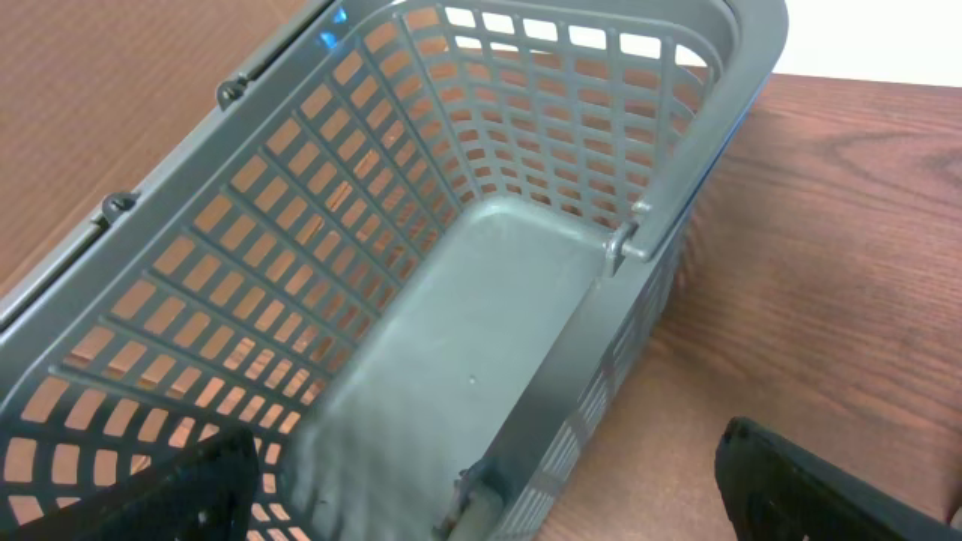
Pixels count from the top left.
Give me the fingertip distance to the grey basket at pixel (369, 284). [millimeters] Roughly is fine. Spell it out.
three hundred eighty-five millimetres

